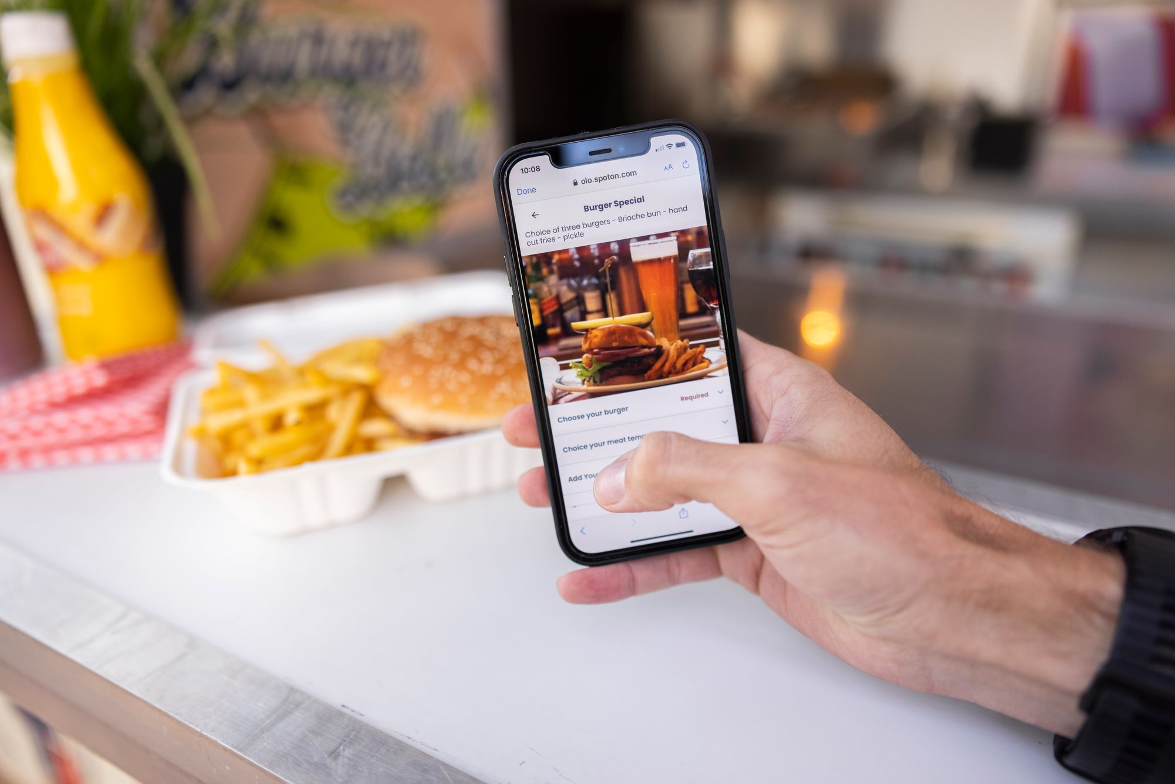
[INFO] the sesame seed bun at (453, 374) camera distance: 38.1 centimetres
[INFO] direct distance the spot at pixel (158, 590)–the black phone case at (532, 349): 17.2 centimetres
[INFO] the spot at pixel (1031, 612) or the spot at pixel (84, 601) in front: the spot at pixel (1031, 612)
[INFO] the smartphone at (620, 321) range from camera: 31.0 centimetres
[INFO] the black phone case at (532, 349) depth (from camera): 31.0 centimetres
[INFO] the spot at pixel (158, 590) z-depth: 33.0 centimetres
